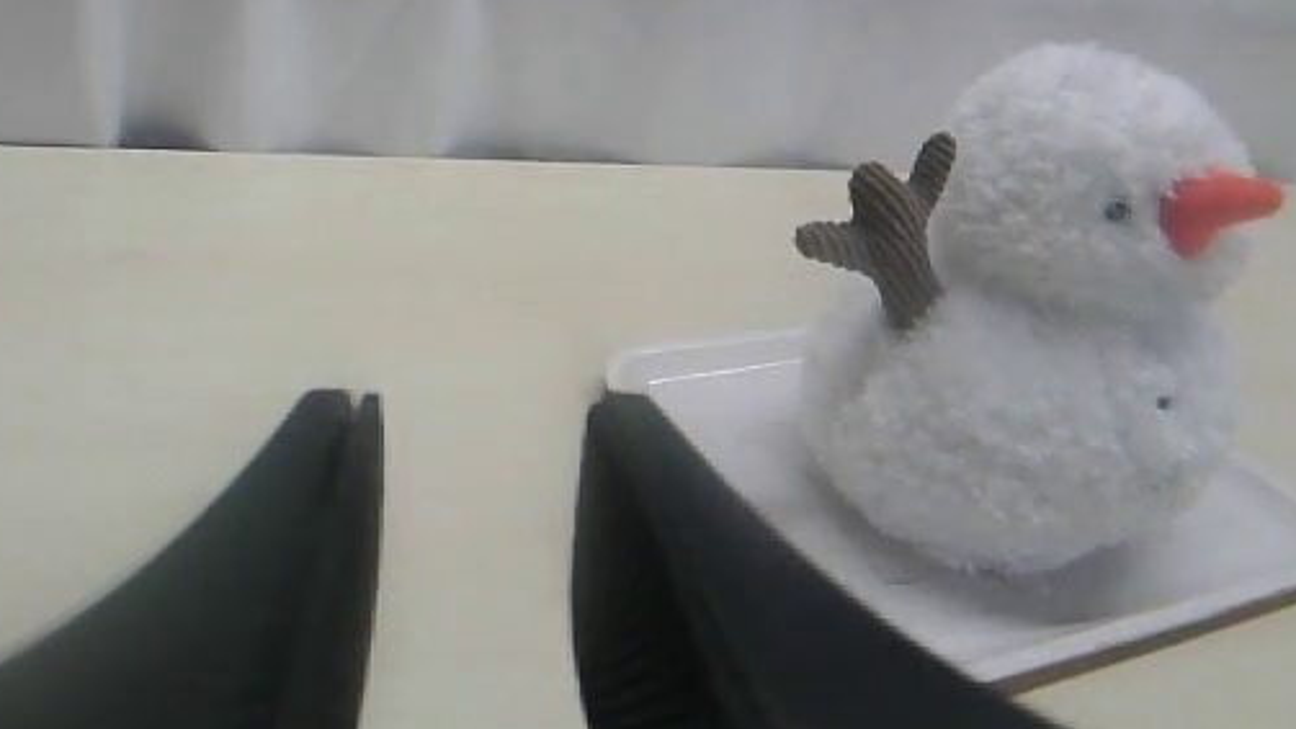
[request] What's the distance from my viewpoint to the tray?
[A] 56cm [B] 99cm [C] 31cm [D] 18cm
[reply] [A]
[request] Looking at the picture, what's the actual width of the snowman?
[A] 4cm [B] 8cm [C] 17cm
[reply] [C]
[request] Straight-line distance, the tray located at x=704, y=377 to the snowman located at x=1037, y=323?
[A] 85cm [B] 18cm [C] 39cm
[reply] [B]
